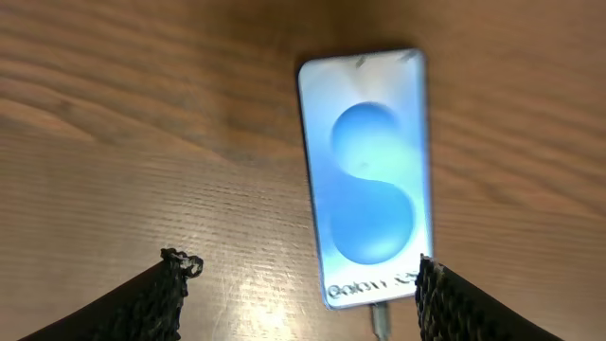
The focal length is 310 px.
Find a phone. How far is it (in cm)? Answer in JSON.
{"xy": [361, 89], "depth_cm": 17.8}
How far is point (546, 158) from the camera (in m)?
0.212
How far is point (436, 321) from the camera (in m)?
0.089
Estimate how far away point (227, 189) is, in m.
0.188
